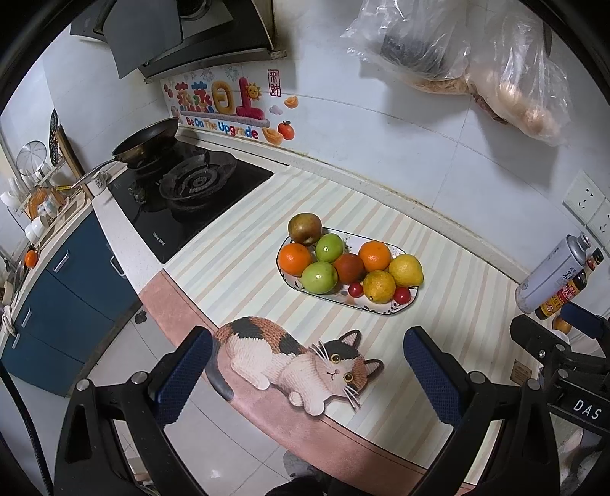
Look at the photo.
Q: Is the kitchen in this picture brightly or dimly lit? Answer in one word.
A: Brightly
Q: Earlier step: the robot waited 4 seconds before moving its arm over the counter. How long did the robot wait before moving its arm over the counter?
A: The robot waited 4 seconds.
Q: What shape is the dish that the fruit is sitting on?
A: The dish is a long oval.
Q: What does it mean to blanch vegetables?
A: Boil briefly, then cool in ice water
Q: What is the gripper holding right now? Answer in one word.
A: Nothing
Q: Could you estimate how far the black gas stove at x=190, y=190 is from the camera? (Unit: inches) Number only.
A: 23.4
